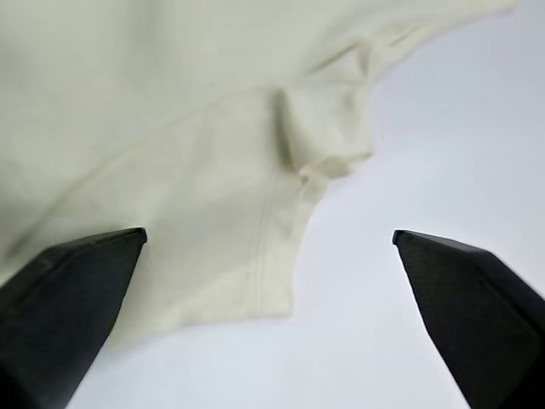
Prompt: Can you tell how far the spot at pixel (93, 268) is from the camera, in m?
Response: The camera is 0.070 m from the spot at pixel (93, 268).

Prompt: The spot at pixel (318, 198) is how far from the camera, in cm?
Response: 15.2 cm from the camera.

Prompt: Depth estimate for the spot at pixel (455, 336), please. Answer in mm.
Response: Approximately 68 mm.

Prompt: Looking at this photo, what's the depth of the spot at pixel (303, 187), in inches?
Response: Roughly 5.6 in.

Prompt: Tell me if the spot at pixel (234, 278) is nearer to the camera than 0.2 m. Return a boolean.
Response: True

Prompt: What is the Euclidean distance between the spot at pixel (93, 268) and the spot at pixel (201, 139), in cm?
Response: Looks like 7.1 cm.

